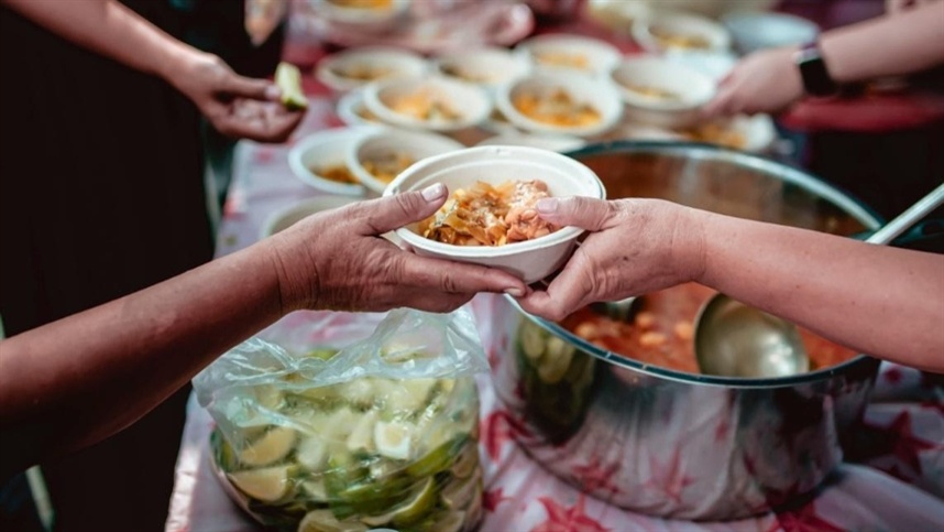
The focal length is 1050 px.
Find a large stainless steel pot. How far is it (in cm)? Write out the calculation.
Location: (671, 408)
Edges: (638, 510), (754, 156)
Span in the image = sqrt((754 - 638)^2 + (510 - 156)^2) = 373 px
Real span: about 29.3 cm
Distance from the camera = focal length * real span / span in the image = 1050 * 29.3 / 373 = 82.5 cm
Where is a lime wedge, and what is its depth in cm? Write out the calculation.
Location: (262, 482)
Edges: (230, 480), (288, 482)
Span in the image = sqrt((288 - 230)^2 + (482 - 480)^2) = 58 px
Real span: about 4.3 cm
Distance from the camera = focal length * real span / span in the image = 1050 * 4.3 / 58 = 77.8 cm
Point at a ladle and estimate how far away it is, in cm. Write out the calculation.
Location: (771, 334)
Edges: (703, 371), (943, 199)
Span in the image = sqrt((943 - 703)^2 + (371 - 199)^2) = 295 px
Real span: about 26.3 cm
Distance from the camera = focal length * real span / span in the image = 1050 * 26.3 / 295 = 93.6 cm
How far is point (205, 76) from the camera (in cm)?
107.1
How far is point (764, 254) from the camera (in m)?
0.75
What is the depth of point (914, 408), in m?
0.95
